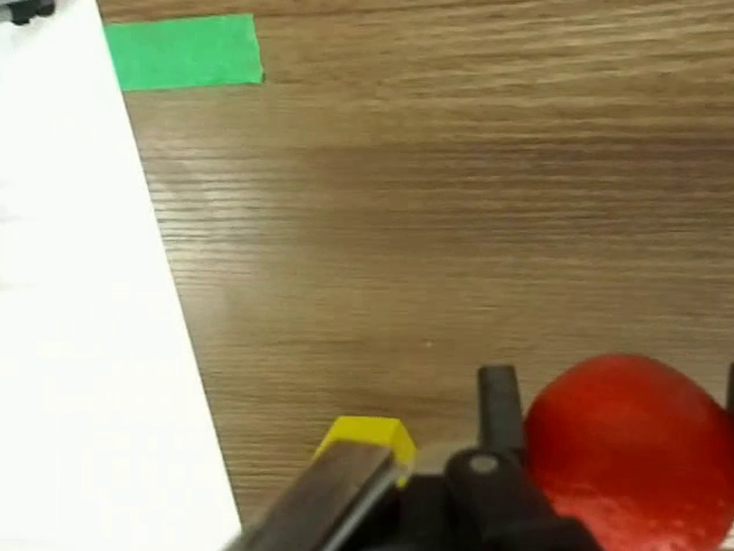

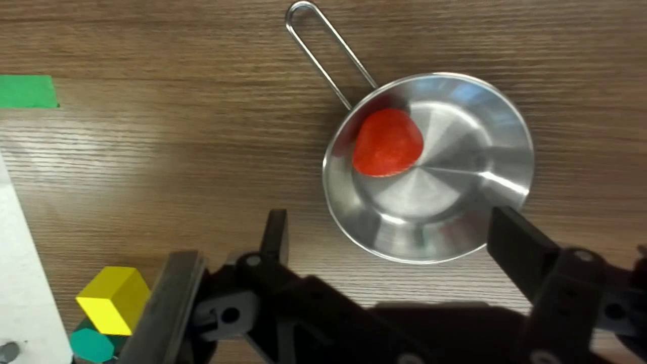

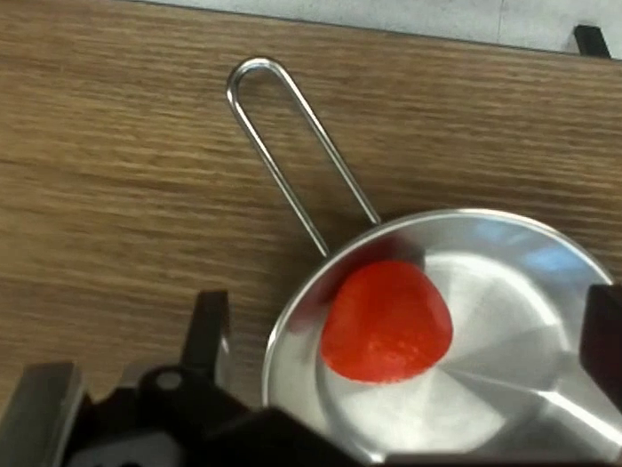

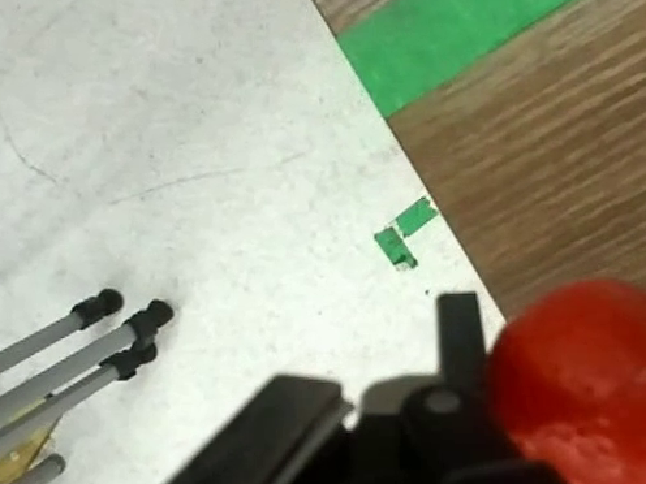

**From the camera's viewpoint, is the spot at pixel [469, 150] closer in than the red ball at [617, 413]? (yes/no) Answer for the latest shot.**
No.

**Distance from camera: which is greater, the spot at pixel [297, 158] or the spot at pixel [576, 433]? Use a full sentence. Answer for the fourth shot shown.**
Between the spot at pixel [297, 158] and the spot at pixel [576, 433], the greater distance from the camera belongs to the spot at pixel [297, 158].

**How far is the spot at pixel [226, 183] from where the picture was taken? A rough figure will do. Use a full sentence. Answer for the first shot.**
In camera coordinates, the spot at pixel [226, 183] has a depth of 34 cm.

